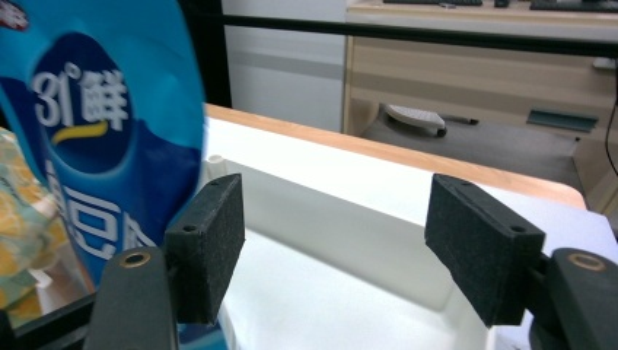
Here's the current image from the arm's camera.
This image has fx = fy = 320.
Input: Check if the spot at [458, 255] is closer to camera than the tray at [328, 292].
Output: yes
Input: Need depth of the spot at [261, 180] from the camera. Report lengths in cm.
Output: 33.1 centimetres
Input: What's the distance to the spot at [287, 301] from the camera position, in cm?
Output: 28.6 centimetres
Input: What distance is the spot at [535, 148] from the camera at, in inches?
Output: 70.9 inches
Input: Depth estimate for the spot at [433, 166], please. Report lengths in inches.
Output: 20.4 inches
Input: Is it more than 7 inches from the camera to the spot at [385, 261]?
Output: yes
